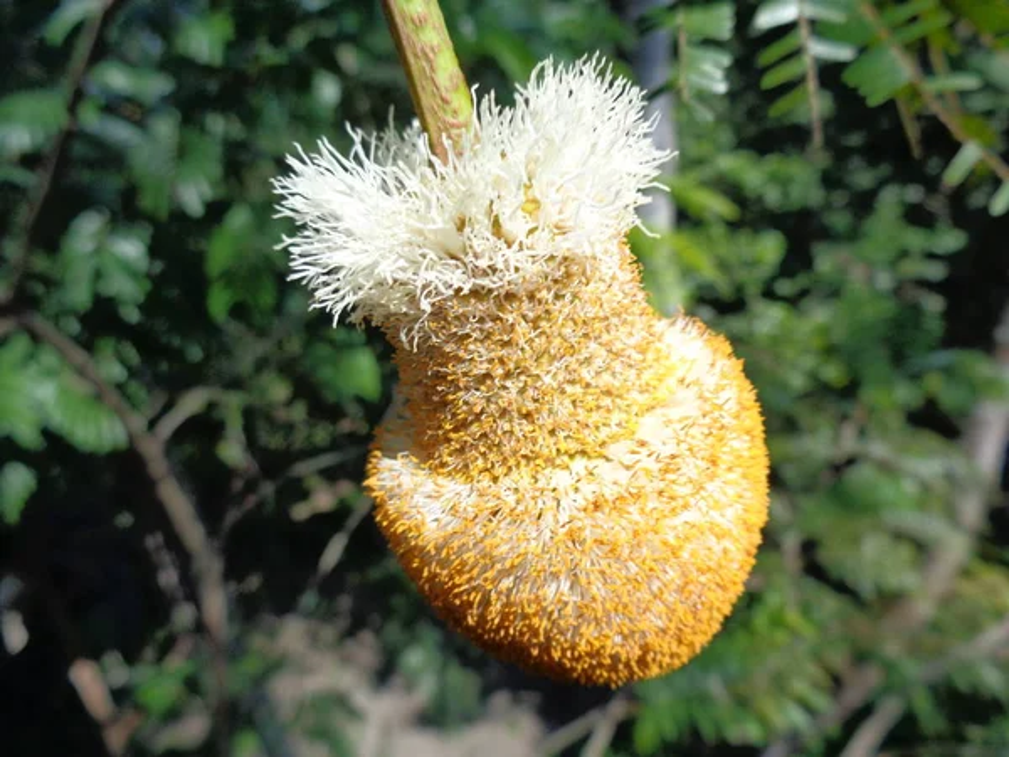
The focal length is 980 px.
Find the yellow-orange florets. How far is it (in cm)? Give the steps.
Location: (538, 384)
Edges: (412, 132), (649, 672)
Size in the image = sqrt((649 - 412)^2 + (672 - 132)^2) = 590 px
True size: about 7.7 cm
Distance = focal length * true size / size in the image = 980 * 7.7 / 590 = 12.8 cm
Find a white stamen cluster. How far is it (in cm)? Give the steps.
Location: (473, 199)
Edges: (291, 263), (651, 128)
Size in the image = sqrt((651 - 291)^2 + (263 - 128)^2) = 384 px
True size: about 4.8 cm
Distance = focal length * true size / size in the image = 980 * 4.8 / 384 = 12.2 cm
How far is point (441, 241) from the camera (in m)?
0.12
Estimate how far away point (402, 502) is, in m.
0.13
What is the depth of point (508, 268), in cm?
12.2
